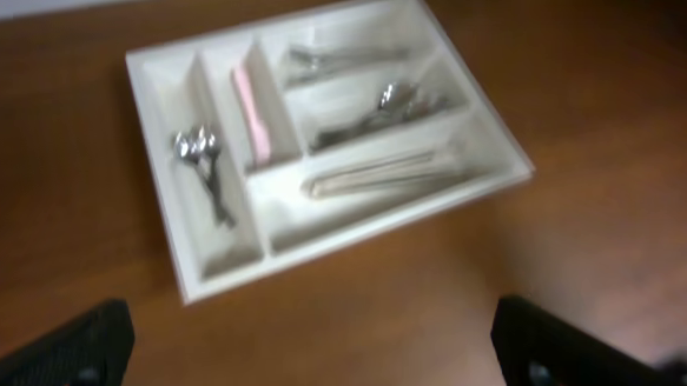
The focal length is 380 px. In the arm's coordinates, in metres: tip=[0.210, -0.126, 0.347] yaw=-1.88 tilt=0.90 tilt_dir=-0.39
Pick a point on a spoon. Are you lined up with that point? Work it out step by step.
Spoon: at (198, 147)
Spot straight below the gripper: (282, 350)
Gap right in the picture ~ -0.117 m
Gap up in the picture ~ 0.234 m
Picture right, in the arm's axes = (cos(yaw), sin(yaw)) = (cos(-1.88), sin(-1.88)) = (-0.304, -0.953)
Picture up, in the arm's axes = (-sin(yaw), cos(yaw)) = (0.953, -0.304)
Move = gap right * picture right + gap up * picture up = -0.117 * (-0.304, -0.953) + 0.234 * (0.953, -0.304) = (0.259, 0.040) m
Goal = tip + move = (0.210, -0.126) + (0.259, 0.040) = (0.469, -0.086) m
Distance to move = sqrt(0.259**2 + 0.040**2) = 0.262 m
Lined up (within 0.02 m)? 0.262 >= 0.02, so no
